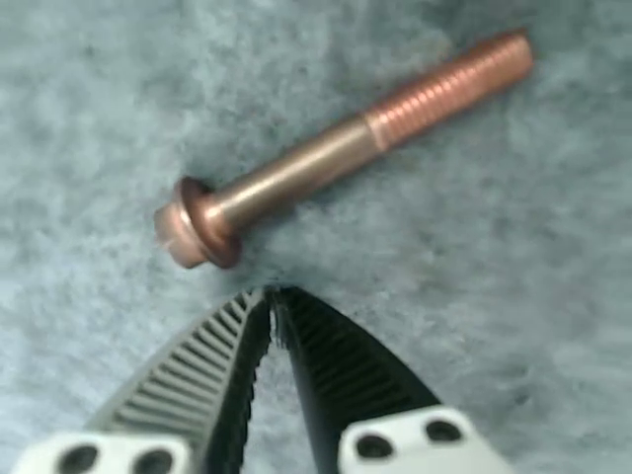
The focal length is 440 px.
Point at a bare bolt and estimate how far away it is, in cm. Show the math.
Position in the image: (337, 163)
Edges: (167, 247), (492, 38)
Span in the image = √((492 − 167)² + (247 − 38)²) = 386 px
Physical span ≈ 7.9 cm
Depth = focal length × physical span / span in the image = 440 × 7.9 / 386 = 9.0 cm
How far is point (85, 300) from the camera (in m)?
0.124
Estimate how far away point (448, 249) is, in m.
0.110
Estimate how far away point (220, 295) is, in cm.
12.1
